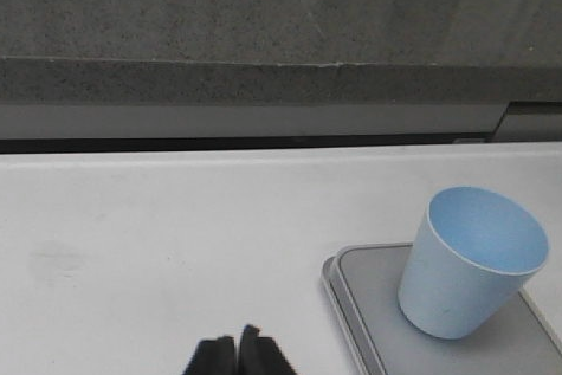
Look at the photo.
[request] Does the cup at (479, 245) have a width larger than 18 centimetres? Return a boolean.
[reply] false
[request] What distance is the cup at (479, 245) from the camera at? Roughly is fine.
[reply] ~39 centimetres
